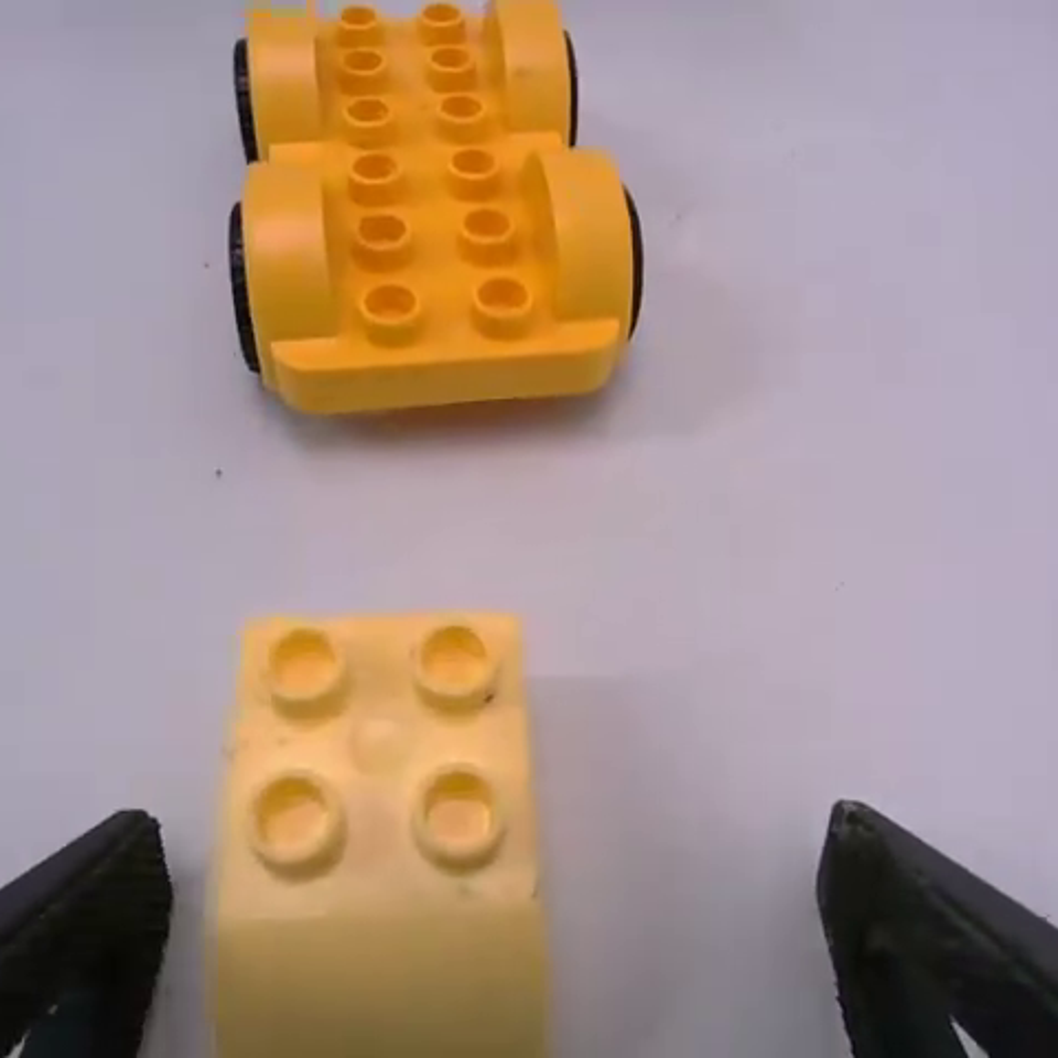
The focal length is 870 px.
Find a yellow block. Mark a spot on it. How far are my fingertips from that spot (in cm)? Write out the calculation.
Where the fingertips would meet: at (491, 856), depth ≈ 9.5 cm
Yellow block: at (378, 924), depth ≈ 7.9 cm
Forward = object depth - fingertip depth = 7.9 - 9.5 = -1.6 cm
Right of the fingertips ≈ -1.1 cm
Down from the fingertips ≈ 0.0 cm
Straight-line distance = sqrt(forward^2 + right^2 + down^2) = sqrt((-1.6)^2 + (-1.1)^2 + 0.0^2) = 1.9 cm
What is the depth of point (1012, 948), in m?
0.062
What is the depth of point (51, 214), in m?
0.168
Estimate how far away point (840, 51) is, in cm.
21.4
